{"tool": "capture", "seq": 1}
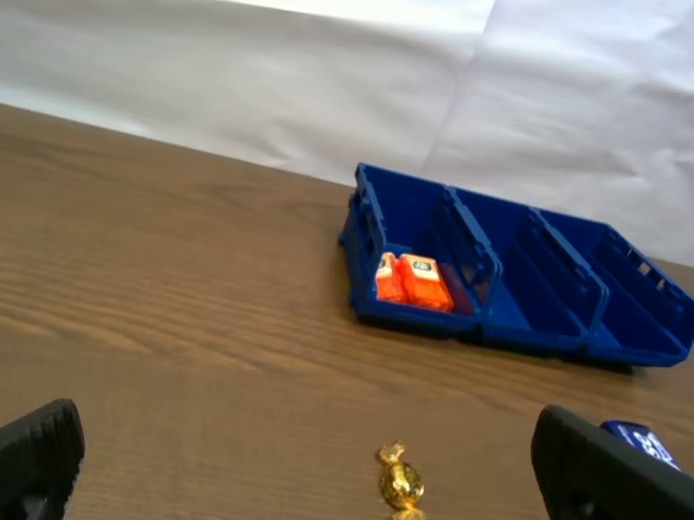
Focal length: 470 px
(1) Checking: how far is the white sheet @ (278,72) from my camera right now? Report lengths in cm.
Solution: 54.3
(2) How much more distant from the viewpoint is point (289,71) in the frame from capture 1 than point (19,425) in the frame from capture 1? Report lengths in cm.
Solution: 46.4
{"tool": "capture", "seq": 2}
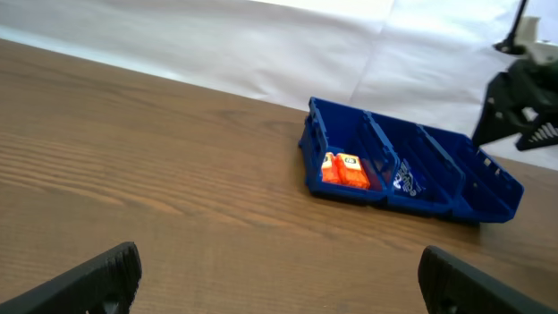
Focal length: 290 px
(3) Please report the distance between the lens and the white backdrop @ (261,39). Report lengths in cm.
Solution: 54.8
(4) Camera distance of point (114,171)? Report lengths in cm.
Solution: 33.7
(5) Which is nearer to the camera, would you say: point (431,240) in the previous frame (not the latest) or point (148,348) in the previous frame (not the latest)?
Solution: point (148,348) in the previous frame (not the latest)
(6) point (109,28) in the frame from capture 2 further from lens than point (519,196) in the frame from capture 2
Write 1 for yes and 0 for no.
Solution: 1
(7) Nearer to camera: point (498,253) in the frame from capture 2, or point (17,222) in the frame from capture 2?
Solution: point (17,222) in the frame from capture 2
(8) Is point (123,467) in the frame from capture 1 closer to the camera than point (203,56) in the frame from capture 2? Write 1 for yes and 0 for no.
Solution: 1
